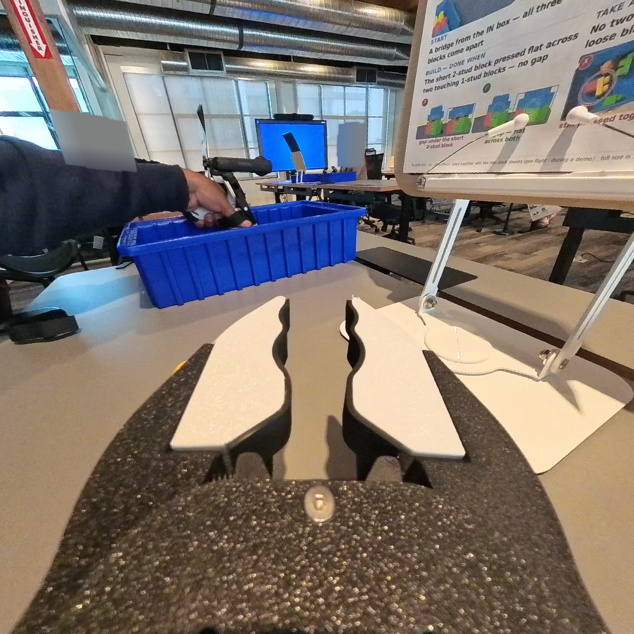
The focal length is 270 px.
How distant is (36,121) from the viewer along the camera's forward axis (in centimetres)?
422.3

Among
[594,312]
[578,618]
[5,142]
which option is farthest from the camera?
[5,142]

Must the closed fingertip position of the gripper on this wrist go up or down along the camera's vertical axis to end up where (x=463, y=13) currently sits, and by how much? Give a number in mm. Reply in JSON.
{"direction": "up", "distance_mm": 259}

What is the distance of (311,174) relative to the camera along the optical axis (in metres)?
3.59

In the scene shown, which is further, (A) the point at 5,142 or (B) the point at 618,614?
(A) the point at 5,142

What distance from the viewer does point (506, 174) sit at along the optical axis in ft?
0.75

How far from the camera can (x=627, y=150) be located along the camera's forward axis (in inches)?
6.46

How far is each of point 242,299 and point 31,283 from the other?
4.08m

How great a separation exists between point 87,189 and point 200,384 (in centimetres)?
41.9

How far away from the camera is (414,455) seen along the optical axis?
63 millimetres

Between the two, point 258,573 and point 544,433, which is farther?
point 544,433

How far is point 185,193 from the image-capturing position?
45.8 cm

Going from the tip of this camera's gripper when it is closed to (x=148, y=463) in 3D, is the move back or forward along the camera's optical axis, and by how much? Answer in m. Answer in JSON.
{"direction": "back", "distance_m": 0.086}

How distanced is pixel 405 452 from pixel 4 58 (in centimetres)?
670.0

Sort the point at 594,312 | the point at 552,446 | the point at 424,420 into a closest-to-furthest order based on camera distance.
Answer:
the point at 424,420
the point at 552,446
the point at 594,312

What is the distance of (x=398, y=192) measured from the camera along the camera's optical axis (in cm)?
235.1

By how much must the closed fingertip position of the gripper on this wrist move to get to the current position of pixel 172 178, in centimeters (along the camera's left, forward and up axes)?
(23.7, 29.0, 21.8)

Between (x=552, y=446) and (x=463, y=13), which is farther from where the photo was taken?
(x=463, y=13)

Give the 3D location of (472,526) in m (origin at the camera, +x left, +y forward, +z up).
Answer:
(-0.028, 0.048, -0.038)

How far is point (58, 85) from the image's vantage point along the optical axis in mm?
2031

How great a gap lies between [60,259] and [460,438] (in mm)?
583

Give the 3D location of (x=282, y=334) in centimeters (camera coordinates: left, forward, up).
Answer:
(1.3, 10.2, -0.7)

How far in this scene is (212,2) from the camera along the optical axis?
10.906ft

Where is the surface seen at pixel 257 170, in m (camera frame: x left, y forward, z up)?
(0.119, 0.533, 0.293)

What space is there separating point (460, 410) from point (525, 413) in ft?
0.60

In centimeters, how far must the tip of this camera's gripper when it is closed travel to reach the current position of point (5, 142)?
42.0

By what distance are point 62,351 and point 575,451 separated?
0.51 m
